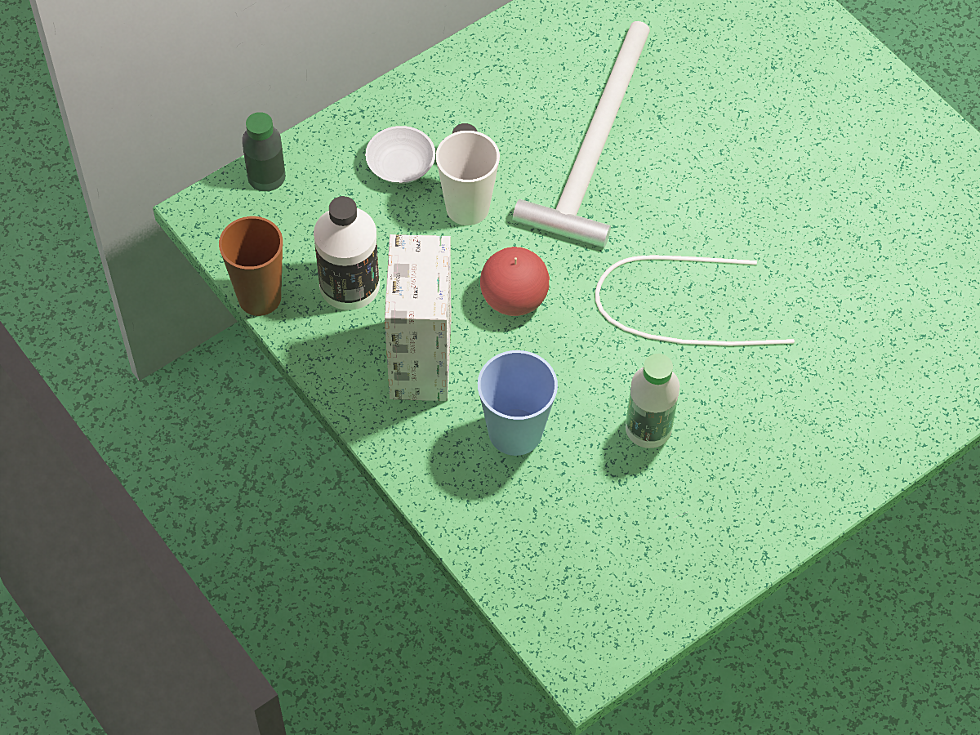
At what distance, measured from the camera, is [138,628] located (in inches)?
69.29

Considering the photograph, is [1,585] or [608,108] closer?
[608,108]

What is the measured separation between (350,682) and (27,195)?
0.951m

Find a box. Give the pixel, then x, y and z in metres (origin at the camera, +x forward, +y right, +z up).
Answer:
(418, 317), at (2.094, -0.073, 0.051)

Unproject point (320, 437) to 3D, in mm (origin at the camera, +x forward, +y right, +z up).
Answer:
(2931, -243, -100)

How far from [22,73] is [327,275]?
3.997 feet

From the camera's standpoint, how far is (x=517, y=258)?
7.380ft

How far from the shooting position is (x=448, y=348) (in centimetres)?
221.6

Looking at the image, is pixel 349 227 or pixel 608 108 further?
pixel 608 108

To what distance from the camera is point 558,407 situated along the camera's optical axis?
2236 mm

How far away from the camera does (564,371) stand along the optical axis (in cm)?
225.8

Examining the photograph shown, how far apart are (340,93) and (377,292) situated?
21.49 inches

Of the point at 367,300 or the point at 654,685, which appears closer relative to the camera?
the point at 367,300

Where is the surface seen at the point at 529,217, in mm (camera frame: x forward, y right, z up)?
(2338, 45, 171)

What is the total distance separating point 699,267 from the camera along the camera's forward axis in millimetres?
2331

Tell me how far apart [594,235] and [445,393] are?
10.41 inches

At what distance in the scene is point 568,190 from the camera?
2353 mm

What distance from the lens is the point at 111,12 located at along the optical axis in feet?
7.719
